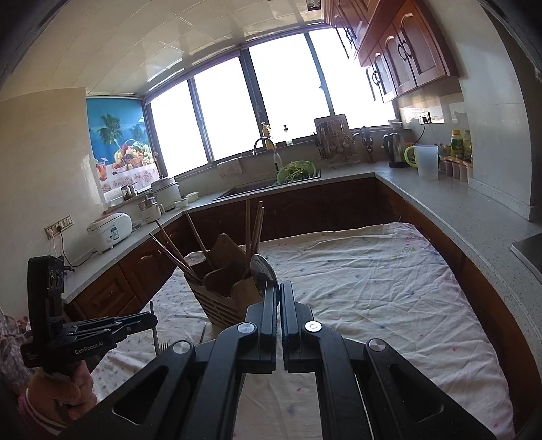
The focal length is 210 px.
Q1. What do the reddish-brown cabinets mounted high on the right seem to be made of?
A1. They seem to be made of wood.

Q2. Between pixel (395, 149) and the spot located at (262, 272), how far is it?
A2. 135cm

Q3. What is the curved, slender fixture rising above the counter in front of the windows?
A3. A kitchen faucet

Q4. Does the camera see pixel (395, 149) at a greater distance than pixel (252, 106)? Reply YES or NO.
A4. NO

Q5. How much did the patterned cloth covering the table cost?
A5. Can't tell from the photo

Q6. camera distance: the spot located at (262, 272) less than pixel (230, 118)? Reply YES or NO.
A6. YES

